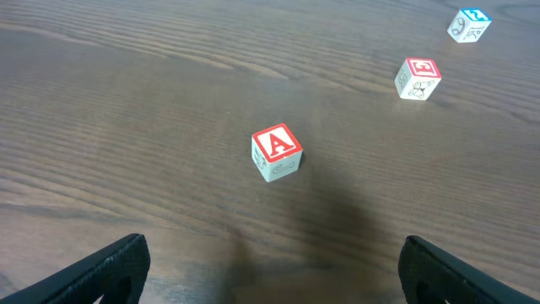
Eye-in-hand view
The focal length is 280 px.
### how much further forward from the fingertips to the cube at (x=276, y=148)
(Unit: cm) No need to be exact. Say it as you would aloud.
Twelve centimetres.

